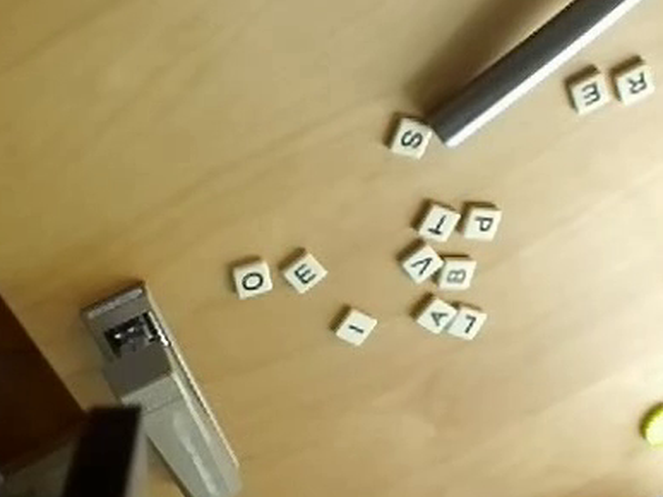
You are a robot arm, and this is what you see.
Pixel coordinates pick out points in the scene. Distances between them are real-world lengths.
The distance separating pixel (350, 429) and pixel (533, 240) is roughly 15 centimetres.
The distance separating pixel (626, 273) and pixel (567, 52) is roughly 16 centimetres.
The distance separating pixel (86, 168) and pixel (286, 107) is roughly 10 centimetres.
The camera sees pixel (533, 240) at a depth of 70 centimetres.
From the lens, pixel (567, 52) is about 62 centimetres away.
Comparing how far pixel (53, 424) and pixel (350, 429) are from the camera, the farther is pixel (53, 424).
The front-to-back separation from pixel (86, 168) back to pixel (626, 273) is 14 centimetres.
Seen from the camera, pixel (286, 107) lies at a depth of 61 centimetres.
